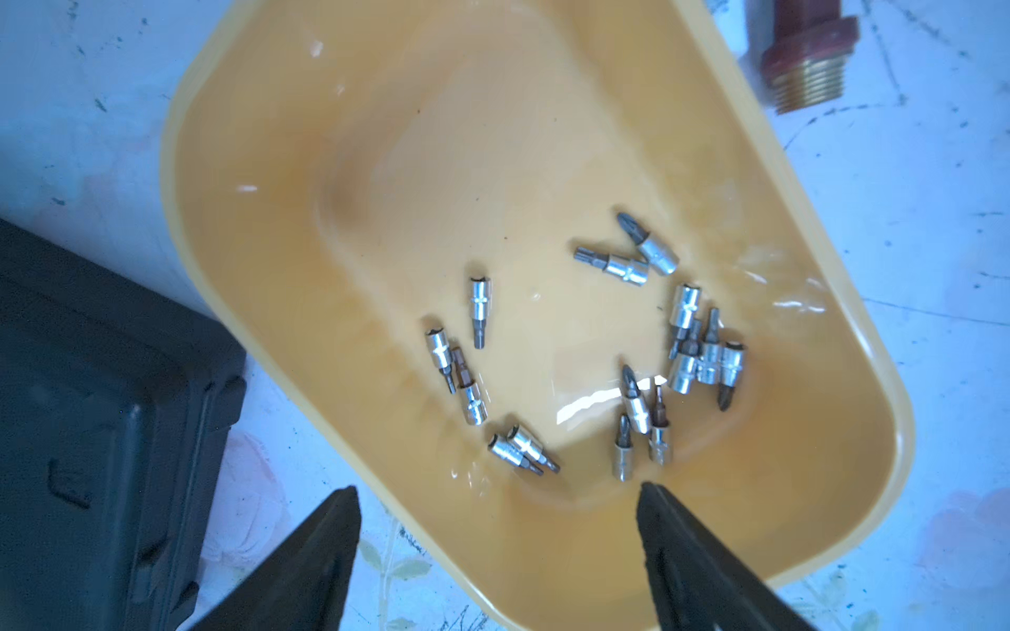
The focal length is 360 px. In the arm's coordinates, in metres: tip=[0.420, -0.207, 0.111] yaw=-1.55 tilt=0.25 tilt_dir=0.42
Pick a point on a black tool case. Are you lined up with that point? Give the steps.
Black tool case: pixel (124, 386)
Where the gripper would land: (516, 367)
Gap right in the picture ≈ -0.152 m
Gap up in the picture ≈ 0.011 m, ignoring height (the point only appears below the landing spot because of the viewpoint)
Picture right, in the arm's axes = (cos(yaw), sin(yaw)) = (cos(-1.55), sin(-1.55)) = (0.021, -1.000)
Picture up, in the arm's axes = (-sin(yaw), cos(yaw)) = (1.000, 0.021)
Move = gap right × picture right + gap up × picture up = -0.152 × (0.021, -1.000) + 0.011 × (1.000, 0.021) = (0.008, 0.152) m
Target = tip + move = (0.420, -0.207) + (0.008, 0.152) = (0.428, -0.055) m
Distance to move = √(0.008² + 0.152²) = 0.152 m
Lined up (within 0.02 m)? 0.152 ≥ 0.02, so no
